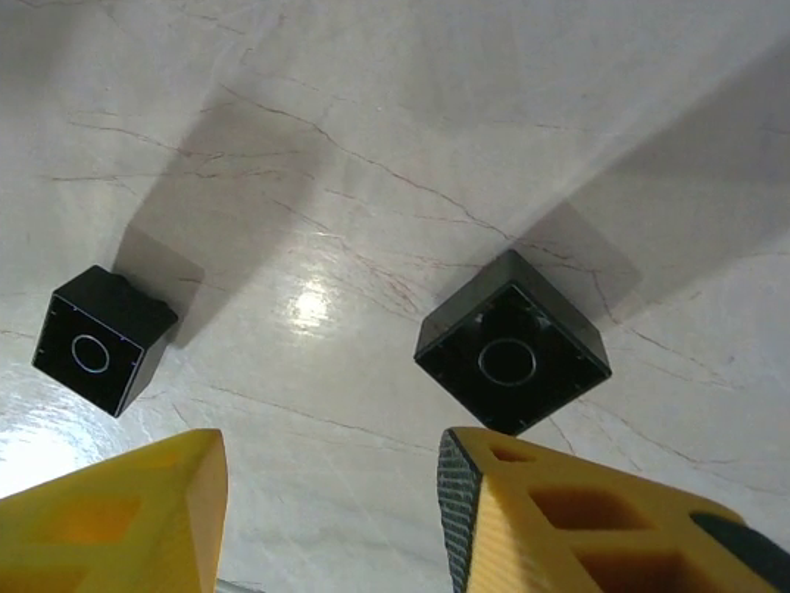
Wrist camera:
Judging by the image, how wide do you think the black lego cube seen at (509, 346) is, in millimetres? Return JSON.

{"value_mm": 35}

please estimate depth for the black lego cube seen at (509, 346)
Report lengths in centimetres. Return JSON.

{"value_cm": 13.2}

